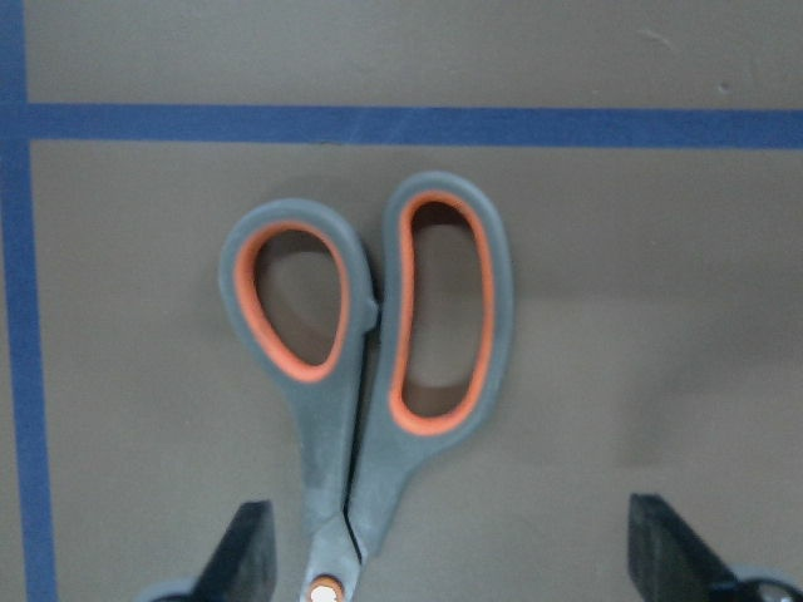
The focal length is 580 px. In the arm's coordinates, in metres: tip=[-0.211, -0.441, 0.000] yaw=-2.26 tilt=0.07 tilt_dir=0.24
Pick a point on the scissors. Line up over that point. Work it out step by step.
Scissors: at (349, 504)
Spot straight below the gripper: (447, 500)
Error right in the picture ≈ -0.028 m
Error up in the picture ≈ 0.001 m
Picture right, in the arm's axes = (cos(yaw), sin(yaw)) = (cos(-2.26), sin(-2.26)) = (-0.636, -0.772)
Picture up, in the arm's axes = (-sin(yaw), cos(yaw)) = (0.772, -0.636)
Move = error right × picture right + error up × picture up = -0.028 × (-0.636, -0.772) + 0.001 × (0.772, -0.636) = (0.019, 0.021) m
Target = tip + move = (-0.211, -0.441) + (0.019, 0.021) = (-0.192, -0.420) m
Distance to move = √(0.019² + 0.021²) = 0.028 m
Already lined up (within 0.02 m)? 0.028 ≥ 0.02, so no
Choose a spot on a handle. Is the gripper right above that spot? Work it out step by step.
Handle: at (399, 439)
Spot straight below the gripper: (447, 500)
Error right in the picture ≈ -0.013 m
Error up in the picture ≈ 0.020 m
Picture right, in the arm's axes = (cos(yaw), sin(yaw)) = (cos(-2.26), sin(-2.26)) = (-0.636, -0.772)
Picture up, in the arm's axes = (-sin(yaw), cos(yaw)) = (0.772, -0.636)
Move = error right × picture right + error up × picture up = -0.013 × (-0.636, -0.772) + 0.020 × (0.772, -0.636) = (0.024, -0.003) m
Target = tip + move = (-0.211, -0.441) + (0.024, -0.003) = (-0.187, -0.444) m
Distance to move = √(0.024² + (-0.003)²) = 0.024 m
Lined up (within 0.02 m)? 0.024 ≥ 0.02, so no
